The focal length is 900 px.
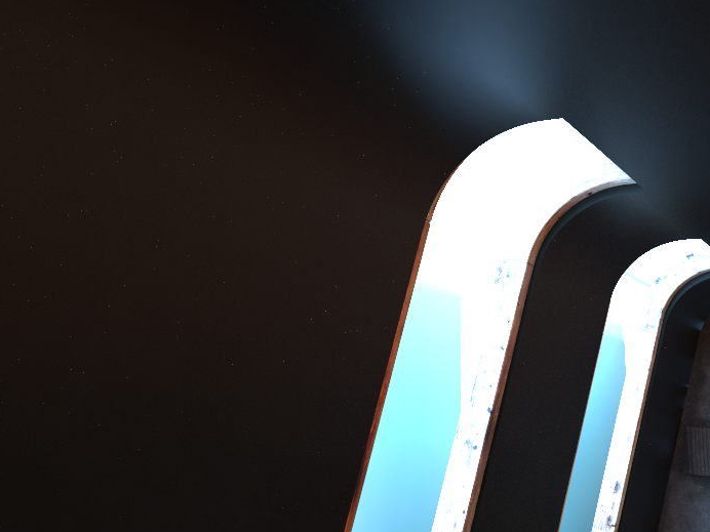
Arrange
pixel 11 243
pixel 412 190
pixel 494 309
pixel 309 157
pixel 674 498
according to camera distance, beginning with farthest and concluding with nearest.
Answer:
1. pixel 674 498
2. pixel 494 309
3. pixel 412 190
4. pixel 309 157
5. pixel 11 243

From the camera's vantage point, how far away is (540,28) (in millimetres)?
2885

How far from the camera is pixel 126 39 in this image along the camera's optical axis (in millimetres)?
2389

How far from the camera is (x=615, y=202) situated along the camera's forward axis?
5.28m

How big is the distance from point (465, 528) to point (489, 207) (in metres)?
3.38

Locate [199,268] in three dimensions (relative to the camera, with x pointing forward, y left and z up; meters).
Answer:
(2.90, 0.50, 0.00)

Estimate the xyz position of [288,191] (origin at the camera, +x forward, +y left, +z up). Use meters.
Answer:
(3.19, 0.24, 0.27)

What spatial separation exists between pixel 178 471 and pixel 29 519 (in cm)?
57

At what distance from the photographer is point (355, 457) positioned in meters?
4.01

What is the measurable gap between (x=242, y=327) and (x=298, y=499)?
2.95ft

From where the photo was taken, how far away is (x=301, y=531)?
377 cm

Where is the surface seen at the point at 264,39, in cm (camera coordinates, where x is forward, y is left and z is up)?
(272, 28, 70)

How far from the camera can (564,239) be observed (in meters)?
5.44

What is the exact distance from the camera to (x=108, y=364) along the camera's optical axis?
2.67 metres

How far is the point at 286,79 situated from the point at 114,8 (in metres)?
0.74

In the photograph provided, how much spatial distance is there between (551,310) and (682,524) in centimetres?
474

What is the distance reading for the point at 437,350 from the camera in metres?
6.90

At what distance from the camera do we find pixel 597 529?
26.6ft

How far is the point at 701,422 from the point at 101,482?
310 inches

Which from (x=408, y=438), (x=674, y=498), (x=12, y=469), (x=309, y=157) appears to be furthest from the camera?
(x=674, y=498)

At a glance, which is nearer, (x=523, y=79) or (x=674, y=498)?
(x=523, y=79)

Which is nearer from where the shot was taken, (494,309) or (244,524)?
(244,524)

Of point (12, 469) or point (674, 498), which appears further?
point (674, 498)
